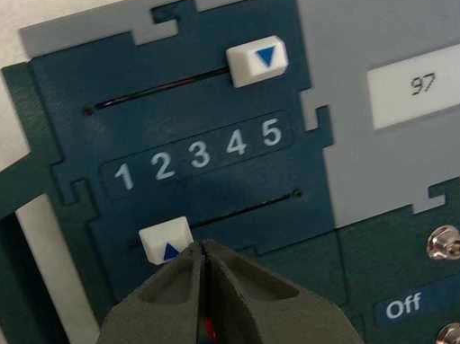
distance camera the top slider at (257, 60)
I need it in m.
Around 0.128m.
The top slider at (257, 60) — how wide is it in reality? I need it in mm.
Somewhere near 13mm.
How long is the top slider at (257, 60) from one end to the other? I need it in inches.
Best guess, 0.8in.
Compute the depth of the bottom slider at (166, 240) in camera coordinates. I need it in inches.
Roughly 5.7in from the viewpoint.
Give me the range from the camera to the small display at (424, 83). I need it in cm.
The depth is 15.7cm.
